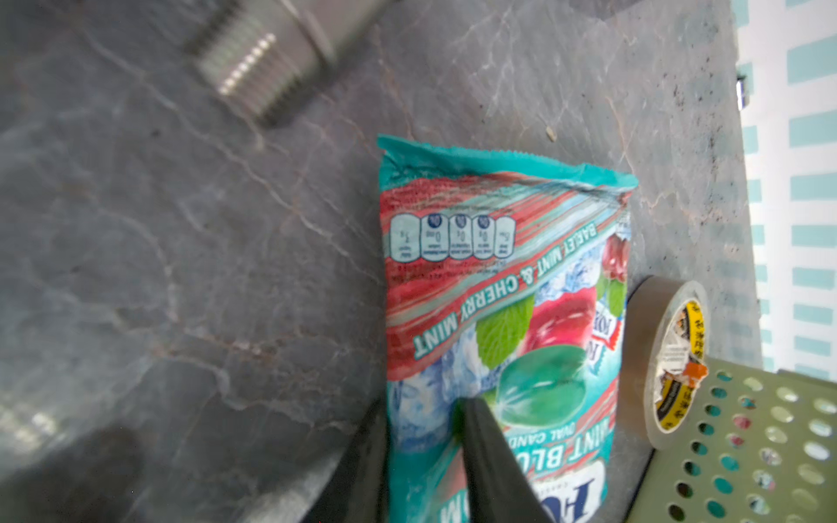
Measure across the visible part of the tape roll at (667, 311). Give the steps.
Actual span ≈ 9.7 cm
Opposite edges: (656, 448), (672, 280)
Span in pixels = sqrt((672 - 656)^2 + (448 - 280)^2) = 169 px
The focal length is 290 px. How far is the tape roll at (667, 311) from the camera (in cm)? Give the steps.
Distance from the camera = focal length * actual span / span in pixels = 290 * 9.7 / 169 = 16.6 cm
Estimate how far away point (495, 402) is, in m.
0.100
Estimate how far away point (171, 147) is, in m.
0.065
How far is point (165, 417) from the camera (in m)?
0.069
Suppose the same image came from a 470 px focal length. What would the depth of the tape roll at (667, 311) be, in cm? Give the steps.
Distance from the camera = focal length * actual span / span in pixels = 470 * 9.7 / 169 = 27.0 cm
